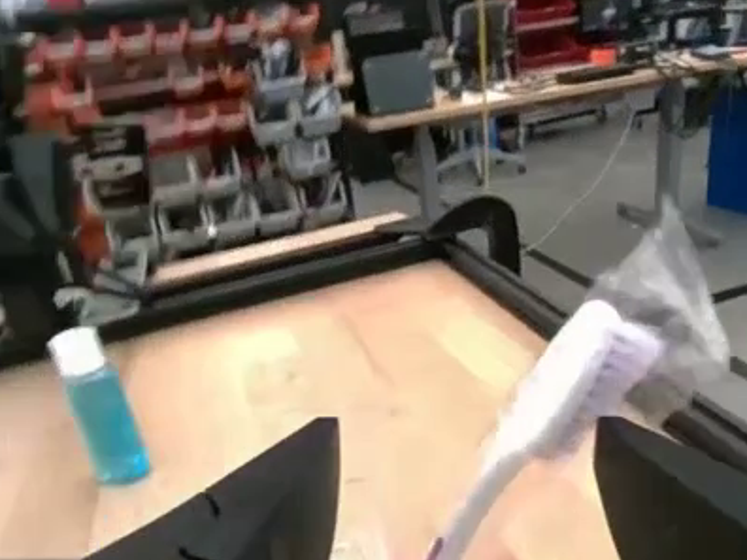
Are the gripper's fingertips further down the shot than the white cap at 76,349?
yes
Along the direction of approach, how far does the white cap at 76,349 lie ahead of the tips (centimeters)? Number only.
20.5
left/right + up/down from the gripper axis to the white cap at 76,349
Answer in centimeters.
18.9 left, 6.5 down
